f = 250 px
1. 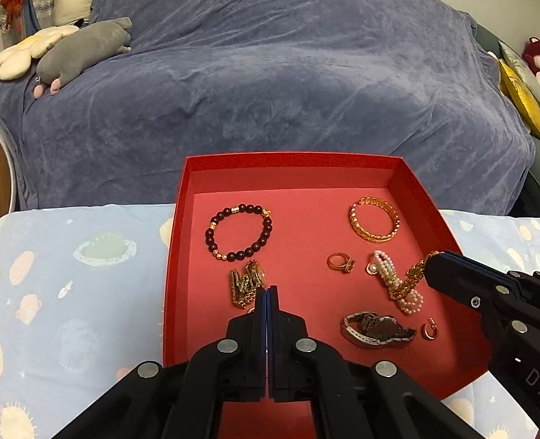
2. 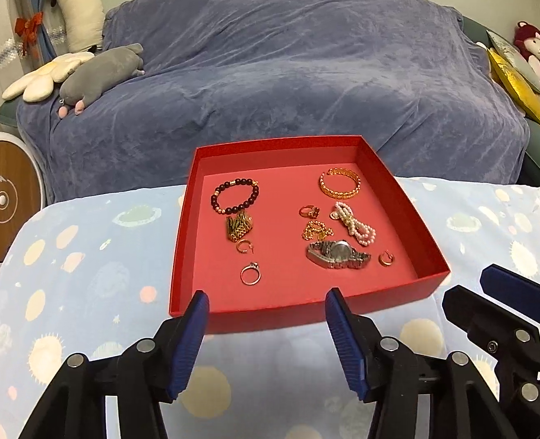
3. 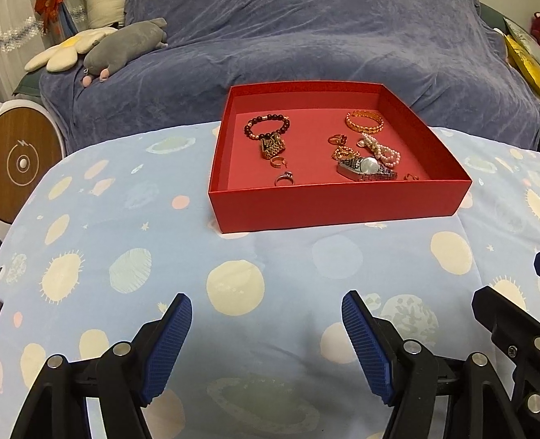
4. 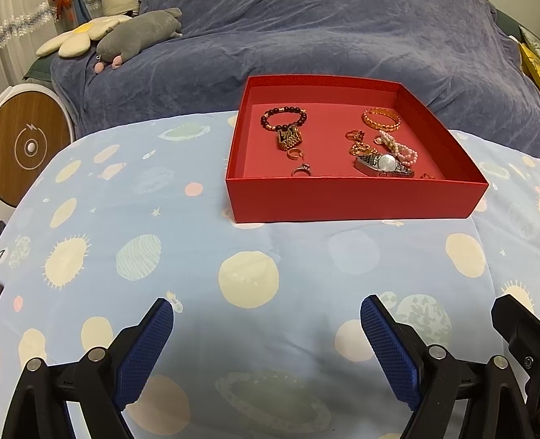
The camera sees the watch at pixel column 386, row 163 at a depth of twenty-four centimetres.
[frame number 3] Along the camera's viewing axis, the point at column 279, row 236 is twenty-two centimetres out.
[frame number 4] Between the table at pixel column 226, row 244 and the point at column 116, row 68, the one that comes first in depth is the table at pixel column 226, row 244.
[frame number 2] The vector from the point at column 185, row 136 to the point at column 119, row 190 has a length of thirty-four centimetres.
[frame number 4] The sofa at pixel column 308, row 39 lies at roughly sixty-nine centimetres from the camera.
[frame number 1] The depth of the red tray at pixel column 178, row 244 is eighteen centimetres.
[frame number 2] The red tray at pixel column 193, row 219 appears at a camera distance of twenty-eight centimetres.
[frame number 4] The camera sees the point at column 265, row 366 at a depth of fourteen centimetres.
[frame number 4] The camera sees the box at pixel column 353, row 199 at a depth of nineteen centimetres.
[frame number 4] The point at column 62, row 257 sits twenty centimetres from the camera.
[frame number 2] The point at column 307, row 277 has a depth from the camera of twenty-four centimetres.
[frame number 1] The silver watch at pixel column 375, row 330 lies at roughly seventeen centimetres from the camera.
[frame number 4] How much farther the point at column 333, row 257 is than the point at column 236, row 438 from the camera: eight centimetres.
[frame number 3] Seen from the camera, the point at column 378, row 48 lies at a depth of sixty-nine centimetres.
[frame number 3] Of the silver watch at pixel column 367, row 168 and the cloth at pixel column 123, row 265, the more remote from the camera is the silver watch.
